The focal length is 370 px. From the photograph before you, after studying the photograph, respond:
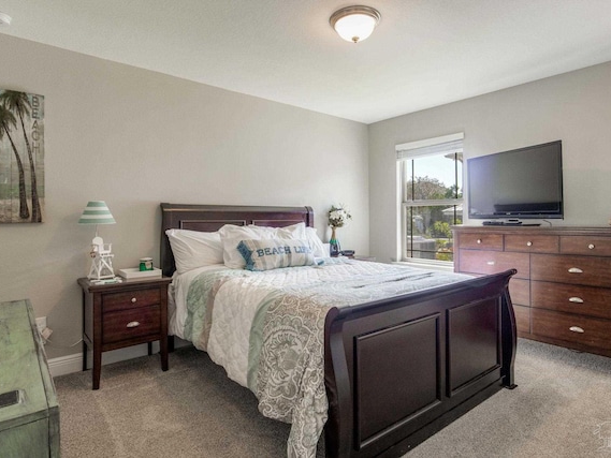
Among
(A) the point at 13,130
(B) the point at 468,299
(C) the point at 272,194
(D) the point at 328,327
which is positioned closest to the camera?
(D) the point at 328,327

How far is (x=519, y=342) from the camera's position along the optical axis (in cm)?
337

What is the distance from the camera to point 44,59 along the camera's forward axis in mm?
2765

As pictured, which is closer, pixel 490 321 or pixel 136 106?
pixel 490 321

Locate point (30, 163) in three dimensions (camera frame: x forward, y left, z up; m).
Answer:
(2.70, 1.99, 0.47)

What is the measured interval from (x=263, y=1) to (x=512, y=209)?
2.73 m

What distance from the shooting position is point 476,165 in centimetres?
366

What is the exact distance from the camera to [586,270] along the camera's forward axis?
2.70 m

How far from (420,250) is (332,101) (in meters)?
2.14

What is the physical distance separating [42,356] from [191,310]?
1.54 meters

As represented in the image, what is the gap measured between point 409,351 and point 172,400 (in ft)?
5.15

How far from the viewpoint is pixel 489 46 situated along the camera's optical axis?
2765 mm

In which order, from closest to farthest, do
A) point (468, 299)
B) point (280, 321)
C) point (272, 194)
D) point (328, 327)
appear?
point (328, 327) → point (280, 321) → point (468, 299) → point (272, 194)

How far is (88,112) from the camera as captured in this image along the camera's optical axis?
2939mm

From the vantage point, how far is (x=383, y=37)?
2.63 m

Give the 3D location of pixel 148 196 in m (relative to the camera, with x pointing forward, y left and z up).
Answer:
(3.24, 1.37, 0.28)

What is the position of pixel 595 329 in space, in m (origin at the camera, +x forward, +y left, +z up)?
(2.65, -2.10, -0.73)

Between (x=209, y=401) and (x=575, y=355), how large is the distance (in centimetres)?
292

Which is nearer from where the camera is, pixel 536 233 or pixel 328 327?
pixel 328 327

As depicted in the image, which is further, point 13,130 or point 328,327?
point 13,130

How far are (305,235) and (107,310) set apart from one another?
1870 millimetres

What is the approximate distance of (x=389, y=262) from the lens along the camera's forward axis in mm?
4857

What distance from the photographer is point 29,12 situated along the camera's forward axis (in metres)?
2.33
